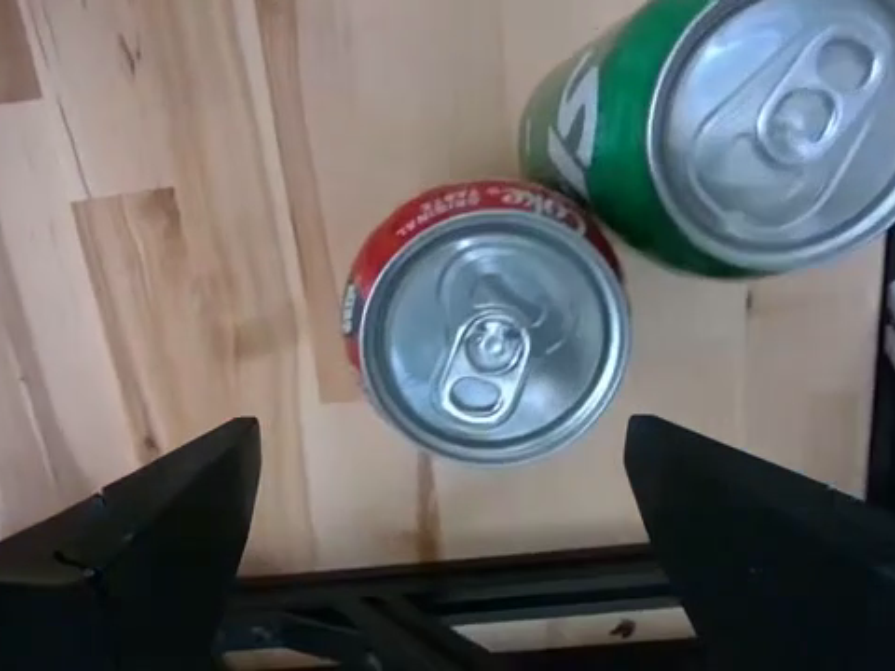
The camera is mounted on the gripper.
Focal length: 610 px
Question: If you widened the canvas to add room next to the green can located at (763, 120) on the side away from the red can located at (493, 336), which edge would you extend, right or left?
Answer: right

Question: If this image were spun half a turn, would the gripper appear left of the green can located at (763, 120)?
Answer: no

